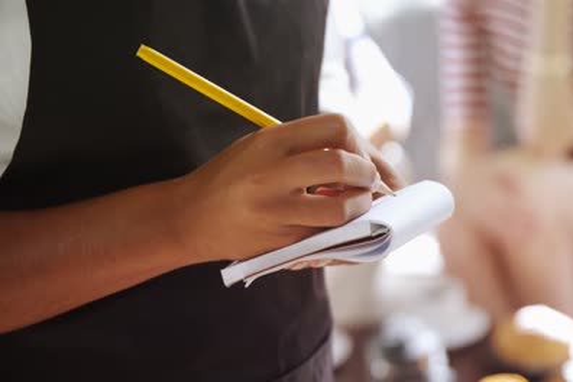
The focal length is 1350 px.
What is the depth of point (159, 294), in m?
0.906
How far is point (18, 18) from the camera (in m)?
0.817
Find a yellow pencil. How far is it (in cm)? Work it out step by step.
Pixel: (214, 93)
Opposite edges: (139, 49), (391, 194)
Span in the image = sqrt((391 - 139)**2 + (194 - 49)**2) = 291 px
Real span ~ 17.5 cm
Depth = focal length * real span / span in the image = 1350 * 17.5 / 291 = 81.2 cm
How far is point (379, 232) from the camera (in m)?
0.809
